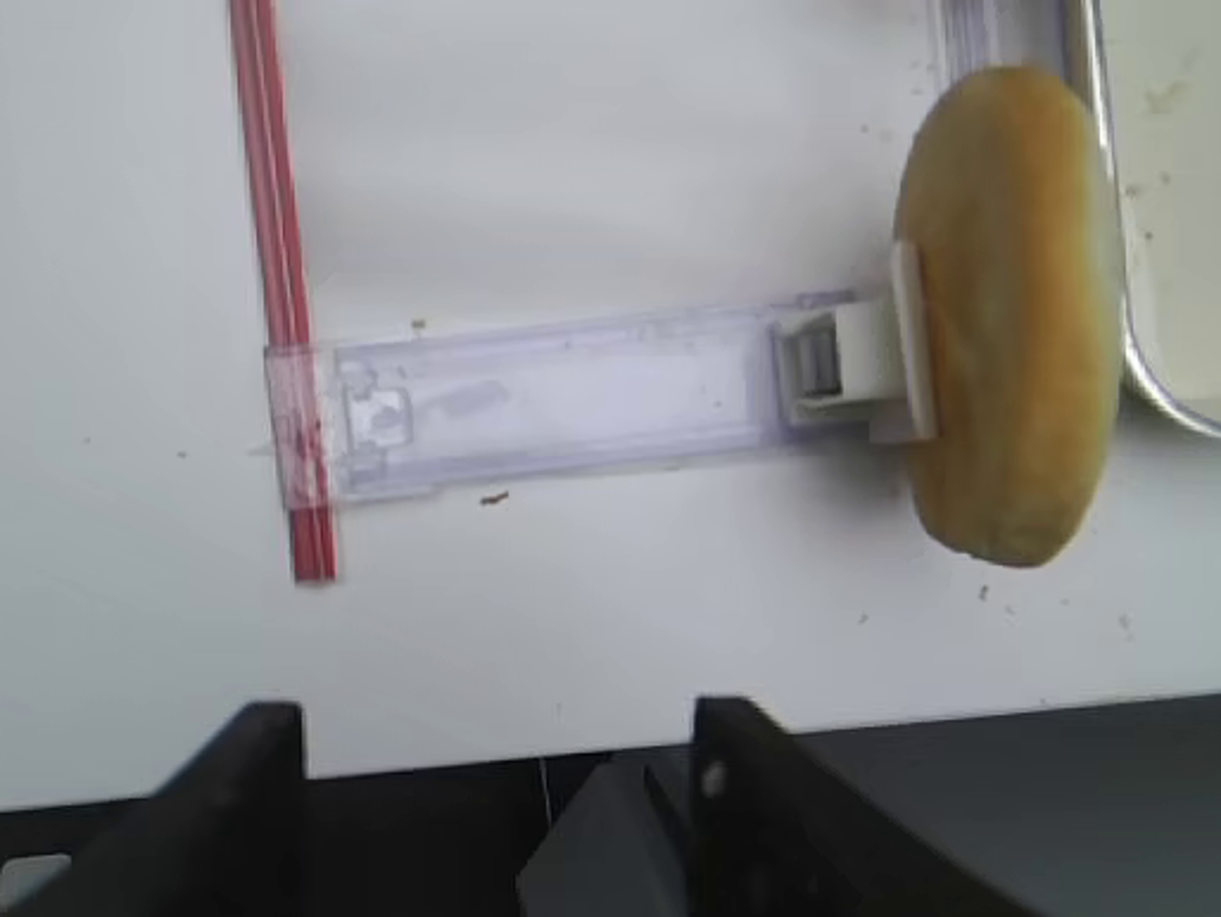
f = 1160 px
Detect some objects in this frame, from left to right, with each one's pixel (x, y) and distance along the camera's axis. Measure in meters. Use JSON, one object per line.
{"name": "red stick", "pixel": [248, 100], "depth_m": 0.277}
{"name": "clear plastic strip", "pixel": [421, 416], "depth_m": 0.280}
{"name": "white plastic clip", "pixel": [868, 359], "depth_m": 0.235}
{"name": "brown bread bun", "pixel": [1008, 203], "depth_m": 0.192}

